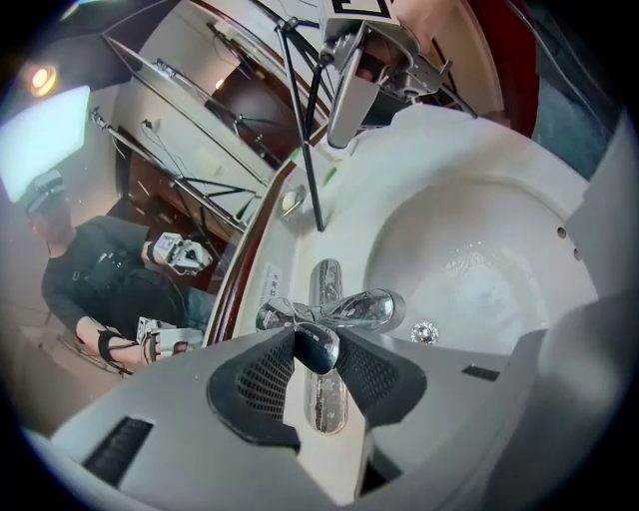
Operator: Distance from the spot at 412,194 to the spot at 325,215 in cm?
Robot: Looks like 21.1 cm.
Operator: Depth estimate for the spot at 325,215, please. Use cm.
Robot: Estimated at 38.5 cm.
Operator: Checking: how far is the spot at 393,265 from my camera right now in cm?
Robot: Maybe 22.9 cm.
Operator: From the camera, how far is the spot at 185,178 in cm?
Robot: Close to 45.0 cm.
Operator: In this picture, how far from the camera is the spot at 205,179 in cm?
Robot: Estimated at 68.1 cm.
